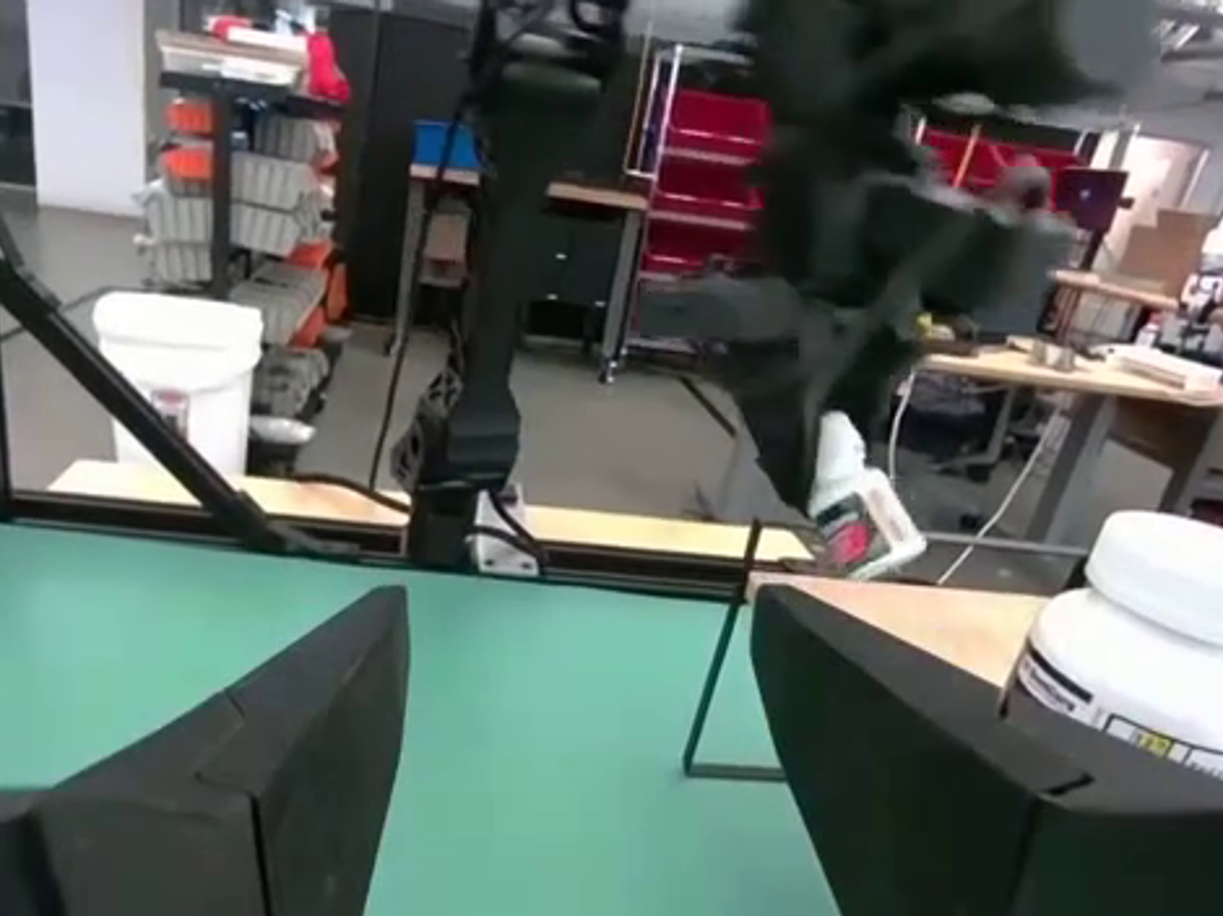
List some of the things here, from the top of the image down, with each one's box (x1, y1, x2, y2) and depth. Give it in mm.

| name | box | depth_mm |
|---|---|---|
| red storage bin | [658, 88, 770, 174] | 4144 |
| cardboard box | [1116, 208, 1218, 297] | 3206 |
| white plastic bucket | [94, 291, 263, 476] | 2309 |
| wooden board | [49, 461, 812, 562] | 786 |
| wooden board | [752, 572, 1049, 687] | 443 |

